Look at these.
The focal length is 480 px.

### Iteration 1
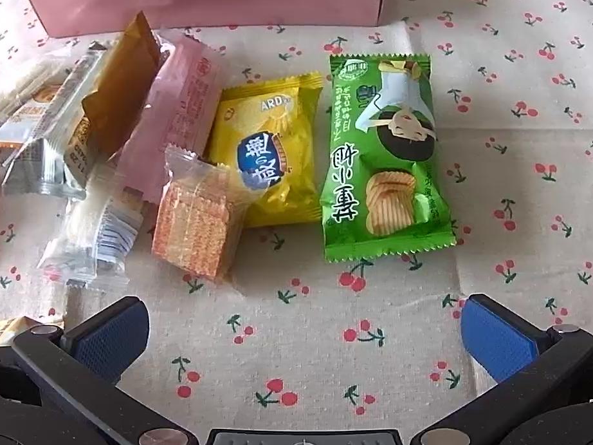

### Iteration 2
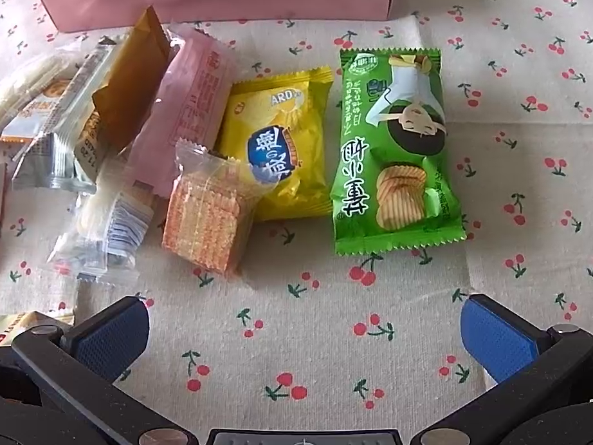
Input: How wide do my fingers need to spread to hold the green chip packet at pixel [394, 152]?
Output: about 1.9 in
